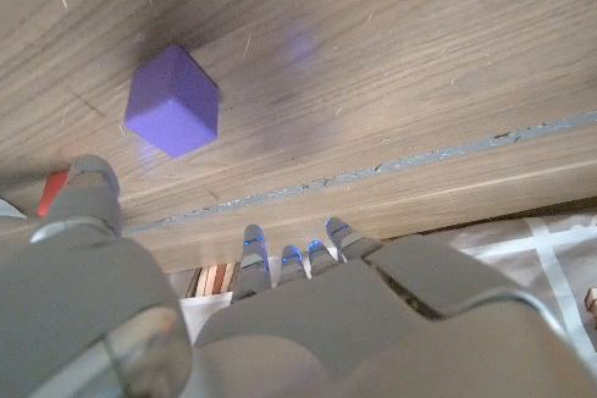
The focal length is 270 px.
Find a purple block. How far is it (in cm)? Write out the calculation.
Position in the image: (173, 95)
Endpoints: (141, 136), (206, 76)
Size in pixels = sqrt((206 - 141)**2 + (136 - 76)**2) = 88 px
Real size ~ 5.4 cm
Distance = focal length * real size / size in pixels = 270 * 5.4 / 88 = 16.6 cm
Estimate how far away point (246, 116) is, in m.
0.221
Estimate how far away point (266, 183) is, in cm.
31.8
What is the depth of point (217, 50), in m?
0.170
